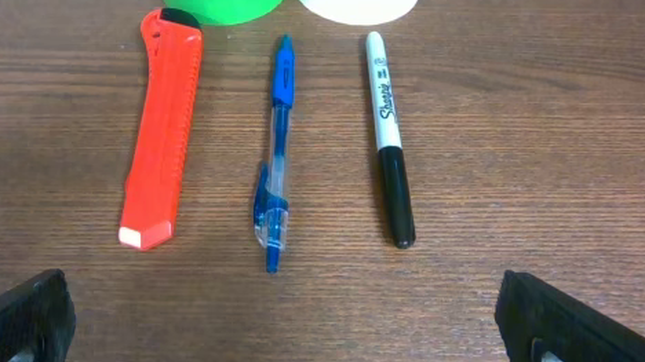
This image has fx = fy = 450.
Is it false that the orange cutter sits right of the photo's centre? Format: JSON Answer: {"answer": "yes"}
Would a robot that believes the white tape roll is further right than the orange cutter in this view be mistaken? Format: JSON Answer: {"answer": "no"}
